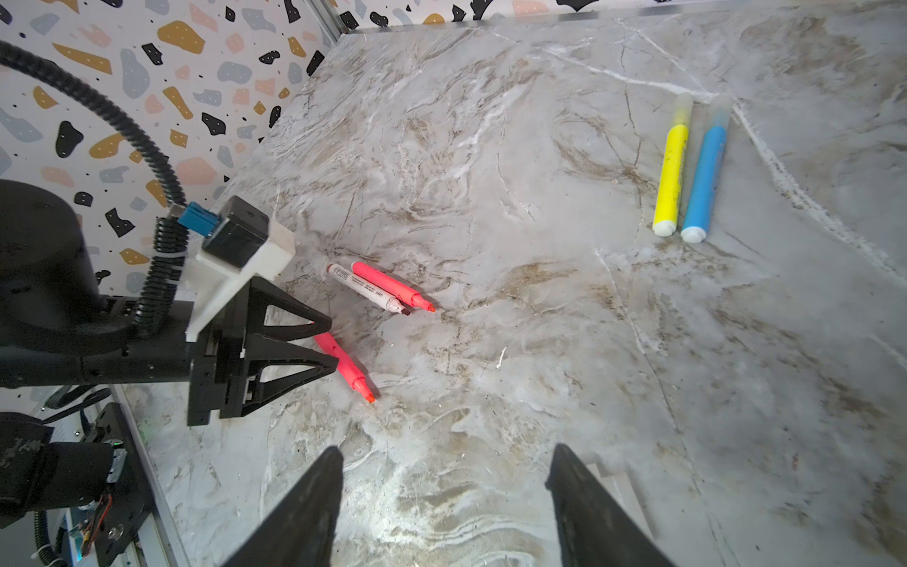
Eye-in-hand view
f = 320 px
which way must the yellow pen near (670, 171) travel sideways to end up centred in the photo?
Answer:
Left
Is the blue pen near (704, 181) located at a straight-line distance greater than 40 cm from the gripper's fingertips? Return a boolean.
Answer:
False
Would a 50 cm forward shift leave the gripper's fingertips beyond the yellow pen near (670, 171)? Return a boolean.
Answer:
True
